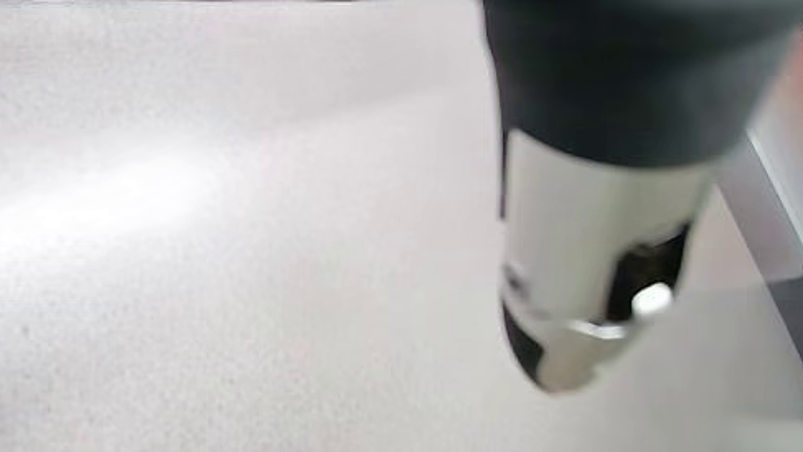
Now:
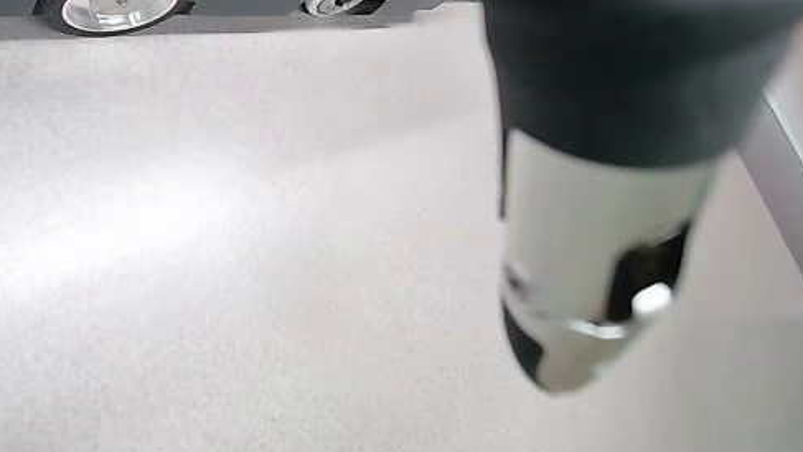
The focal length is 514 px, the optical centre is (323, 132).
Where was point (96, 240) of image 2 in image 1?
[47, 204]
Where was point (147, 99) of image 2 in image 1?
[102, 64]
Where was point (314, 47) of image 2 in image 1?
[278, 17]
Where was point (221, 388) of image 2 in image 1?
[179, 352]
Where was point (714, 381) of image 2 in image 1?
[664, 346]
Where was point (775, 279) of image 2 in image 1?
[724, 251]
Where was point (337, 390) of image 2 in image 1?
[296, 353]
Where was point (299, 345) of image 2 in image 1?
[259, 310]
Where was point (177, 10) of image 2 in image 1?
out of view
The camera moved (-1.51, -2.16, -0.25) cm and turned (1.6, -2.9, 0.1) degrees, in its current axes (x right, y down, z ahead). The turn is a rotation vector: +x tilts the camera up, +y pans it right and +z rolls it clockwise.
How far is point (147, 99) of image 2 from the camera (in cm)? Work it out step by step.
Same point in image 1: (102, 64)
Lens distortion: small
Without the rotation = (102, 64) rotated by (-1.6, 2.9, -0.1) degrees = (133, 80)
Parallax in y = 80 - 99 = -19 px
Pixels from centre = 80 - 132 = -52 px
Depth = (focal length * move down - pixels from centre * move ahead) / parallax = (514 * (-2.16) - (-52) * (-0.25)) / (-19) = (-1110.24 - 13) / (-19) = -1123.24 / (-19) = 59.1 cm
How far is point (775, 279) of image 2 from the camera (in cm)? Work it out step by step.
Same point in image 1: (724, 251)
Lens distortion: small
Without the rotation = (724, 251) rotated by (-1.6, 2.9, -0.1) degrees = (771, 271)
Parallax in y = 271 - 279 = -8 px, too small to triangulate
Depth by eye: about 120.3 cm
